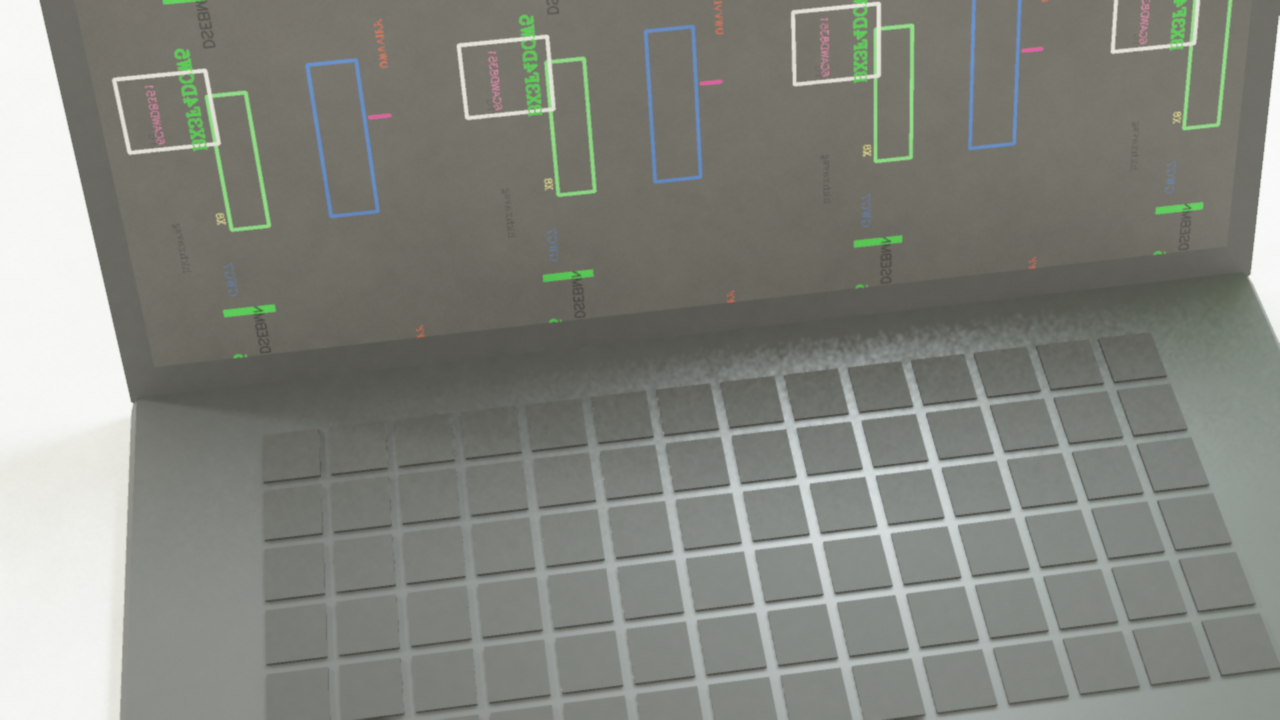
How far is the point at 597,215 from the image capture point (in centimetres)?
50.7

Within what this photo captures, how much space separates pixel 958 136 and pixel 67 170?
0.955 ft

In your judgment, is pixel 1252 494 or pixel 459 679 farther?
pixel 1252 494

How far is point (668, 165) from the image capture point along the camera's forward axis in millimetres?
503

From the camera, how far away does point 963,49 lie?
1.632 feet

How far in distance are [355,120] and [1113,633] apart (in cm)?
24.6

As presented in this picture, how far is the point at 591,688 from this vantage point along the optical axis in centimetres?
46.0

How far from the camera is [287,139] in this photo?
1.592 feet

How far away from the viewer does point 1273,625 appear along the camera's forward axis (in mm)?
471

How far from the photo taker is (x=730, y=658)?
465 mm

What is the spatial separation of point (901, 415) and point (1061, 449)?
0.046 meters

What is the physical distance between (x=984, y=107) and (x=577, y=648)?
7.55 inches

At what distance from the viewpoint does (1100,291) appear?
53.9 cm

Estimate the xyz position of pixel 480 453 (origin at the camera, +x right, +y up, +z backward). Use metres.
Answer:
(-0.045, -0.027, -0.503)

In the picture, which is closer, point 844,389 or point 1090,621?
point 1090,621

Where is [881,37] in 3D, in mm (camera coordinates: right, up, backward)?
(67, 90, -493)

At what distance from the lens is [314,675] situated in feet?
1.517

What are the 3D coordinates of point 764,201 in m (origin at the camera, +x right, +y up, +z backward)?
(0.036, 0.046, -0.512)

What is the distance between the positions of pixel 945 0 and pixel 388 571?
0.720 feet

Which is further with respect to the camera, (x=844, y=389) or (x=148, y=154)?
(x=844, y=389)

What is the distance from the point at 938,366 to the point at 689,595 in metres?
0.106
